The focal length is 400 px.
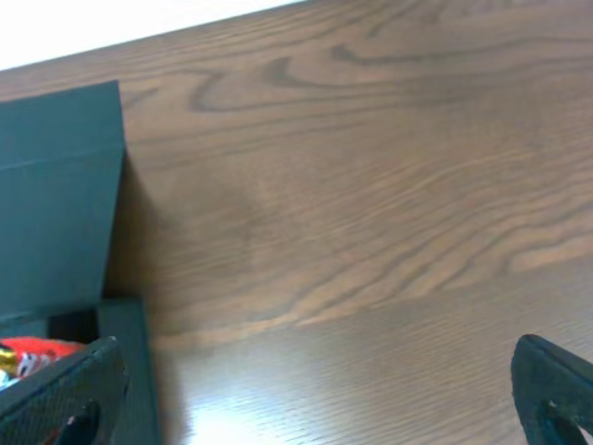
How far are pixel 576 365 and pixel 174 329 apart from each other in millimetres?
389

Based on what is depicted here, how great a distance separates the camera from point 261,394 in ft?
1.301

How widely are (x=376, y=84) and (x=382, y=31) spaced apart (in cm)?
6.5

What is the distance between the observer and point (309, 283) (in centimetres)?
40.9

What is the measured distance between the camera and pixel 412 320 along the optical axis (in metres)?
0.398

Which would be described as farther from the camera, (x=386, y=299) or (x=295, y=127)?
(x=295, y=127)

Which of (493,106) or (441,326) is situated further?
(493,106)

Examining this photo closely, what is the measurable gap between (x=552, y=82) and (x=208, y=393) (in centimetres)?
49.1

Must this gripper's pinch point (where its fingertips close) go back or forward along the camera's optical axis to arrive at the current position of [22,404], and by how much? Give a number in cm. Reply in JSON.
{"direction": "back", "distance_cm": 2.6}

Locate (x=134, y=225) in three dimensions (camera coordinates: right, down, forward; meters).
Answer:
(-0.170, 0.003, 0.429)

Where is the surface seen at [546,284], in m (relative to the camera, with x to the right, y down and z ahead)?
(0.254, 0.063, 0.394)

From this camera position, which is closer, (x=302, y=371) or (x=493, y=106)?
(x=302, y=371)

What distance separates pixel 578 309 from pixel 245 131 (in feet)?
1.279

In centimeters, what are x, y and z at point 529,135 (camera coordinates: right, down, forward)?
(25.1, -9.4, 41.8)

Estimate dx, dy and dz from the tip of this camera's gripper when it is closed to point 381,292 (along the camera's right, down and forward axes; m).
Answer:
(0.083, 0.036, 0.309)

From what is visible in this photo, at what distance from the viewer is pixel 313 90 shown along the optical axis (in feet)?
1.441

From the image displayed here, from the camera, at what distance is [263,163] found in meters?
0.430

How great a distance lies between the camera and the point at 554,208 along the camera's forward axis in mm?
405

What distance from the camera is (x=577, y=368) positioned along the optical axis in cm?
7.1

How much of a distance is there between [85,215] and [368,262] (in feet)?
0.920

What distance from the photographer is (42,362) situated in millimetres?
380

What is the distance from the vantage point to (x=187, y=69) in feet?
1.481

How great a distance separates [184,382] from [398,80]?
15.25 inches

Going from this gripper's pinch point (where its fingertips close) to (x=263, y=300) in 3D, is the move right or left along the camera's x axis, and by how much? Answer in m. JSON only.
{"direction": "left", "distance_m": 0.036}

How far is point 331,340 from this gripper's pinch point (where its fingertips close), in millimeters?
318
